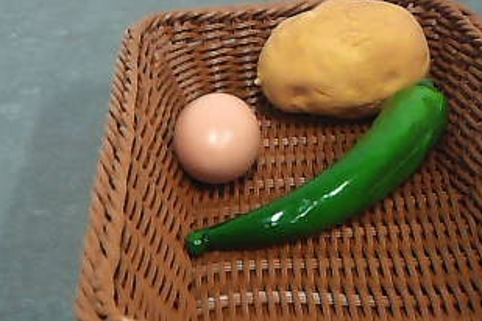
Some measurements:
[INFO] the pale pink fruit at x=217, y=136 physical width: 4 centimetres
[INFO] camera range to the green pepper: 31 centimetres
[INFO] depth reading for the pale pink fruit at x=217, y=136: 33 centimetres
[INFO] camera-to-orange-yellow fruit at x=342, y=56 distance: 36 centimetres
